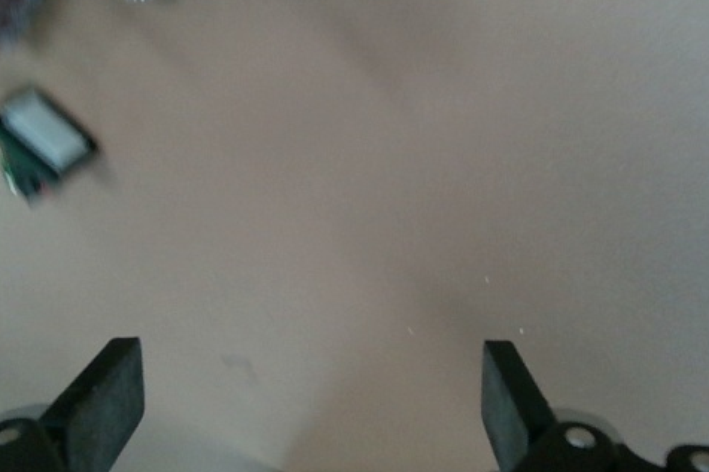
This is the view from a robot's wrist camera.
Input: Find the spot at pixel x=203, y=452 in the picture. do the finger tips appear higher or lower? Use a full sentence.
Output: In the picture, the finger tips appear higher than the spot at pixel x=203, y=452.
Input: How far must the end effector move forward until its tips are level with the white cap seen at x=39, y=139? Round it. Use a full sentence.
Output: Ignoring sideways offset, the white cap seen at x=39, y=139 is ahead of the fingertips along the gripper's axis by 6 in.
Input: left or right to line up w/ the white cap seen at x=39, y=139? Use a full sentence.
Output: To grasp the white cap seen at x=39, y=139, the jaws have to slide left.
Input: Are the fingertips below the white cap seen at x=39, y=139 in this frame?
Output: Yes.
